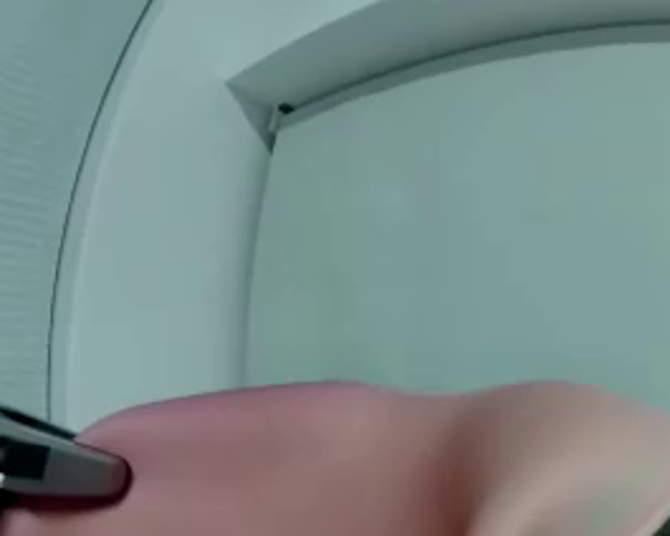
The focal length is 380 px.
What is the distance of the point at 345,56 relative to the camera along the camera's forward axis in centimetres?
91.2

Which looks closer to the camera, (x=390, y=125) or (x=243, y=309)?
(x=390, y=125)

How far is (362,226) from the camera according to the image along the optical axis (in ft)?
2.638

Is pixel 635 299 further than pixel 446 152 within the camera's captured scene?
No

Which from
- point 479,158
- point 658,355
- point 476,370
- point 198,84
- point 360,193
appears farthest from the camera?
point 198,84

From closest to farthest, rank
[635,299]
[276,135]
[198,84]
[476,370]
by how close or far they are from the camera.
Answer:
1. [635,299]
2. [476,370]
3. [198,84]
4. [276,135]

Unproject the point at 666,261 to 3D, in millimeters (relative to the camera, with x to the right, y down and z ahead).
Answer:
(443, -38, 404)

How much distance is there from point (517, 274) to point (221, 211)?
29.60 inches

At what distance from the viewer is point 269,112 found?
115.8 cm

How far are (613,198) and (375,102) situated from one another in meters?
0.576

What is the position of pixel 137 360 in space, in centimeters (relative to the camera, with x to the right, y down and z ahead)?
(-43.3, 17.4, 83.9)

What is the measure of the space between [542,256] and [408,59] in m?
0.583

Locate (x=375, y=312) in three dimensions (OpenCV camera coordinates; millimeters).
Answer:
(73, 81, 725)

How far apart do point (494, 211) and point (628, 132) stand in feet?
0.839

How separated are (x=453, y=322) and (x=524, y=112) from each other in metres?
0.398

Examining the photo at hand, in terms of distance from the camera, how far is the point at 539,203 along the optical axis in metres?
0.562

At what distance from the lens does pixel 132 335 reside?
0.840m

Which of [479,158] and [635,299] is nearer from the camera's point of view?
[635,299]

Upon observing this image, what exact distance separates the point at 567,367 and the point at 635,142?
14.92 inches

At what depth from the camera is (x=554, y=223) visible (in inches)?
21.08

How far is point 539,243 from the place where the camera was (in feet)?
1.781

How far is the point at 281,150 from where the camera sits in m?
1.079

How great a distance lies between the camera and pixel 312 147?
99.2 centimetres
